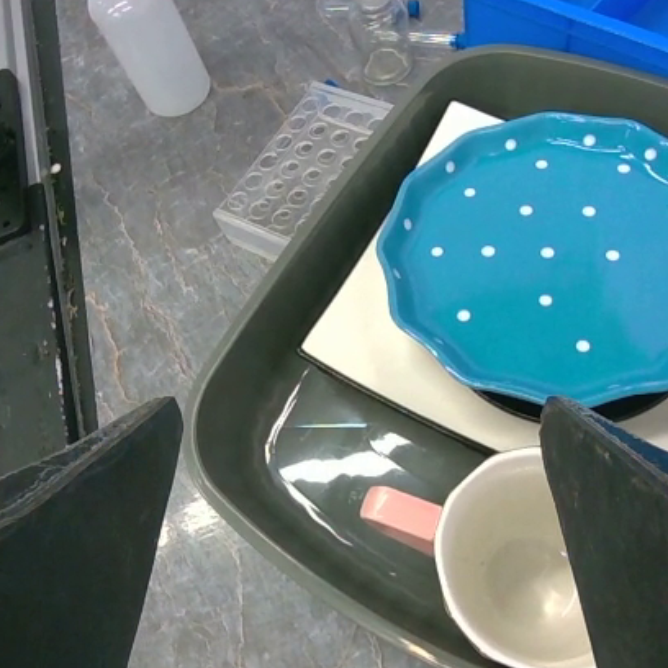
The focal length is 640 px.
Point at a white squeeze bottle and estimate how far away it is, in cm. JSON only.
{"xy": [131, 9], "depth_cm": 44.7}
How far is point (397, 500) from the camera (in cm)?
26.6
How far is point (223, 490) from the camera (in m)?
0.323
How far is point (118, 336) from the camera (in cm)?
44.6
